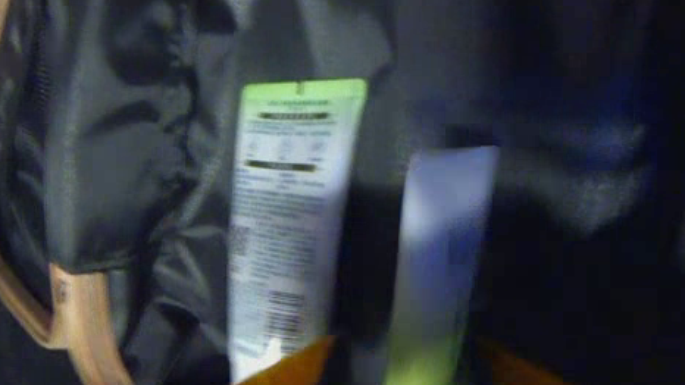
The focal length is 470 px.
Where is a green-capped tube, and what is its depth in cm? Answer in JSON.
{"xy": [434, 299], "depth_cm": 12.0}
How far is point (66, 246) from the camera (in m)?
0.151
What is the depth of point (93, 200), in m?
0.159
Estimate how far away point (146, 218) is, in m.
0.182
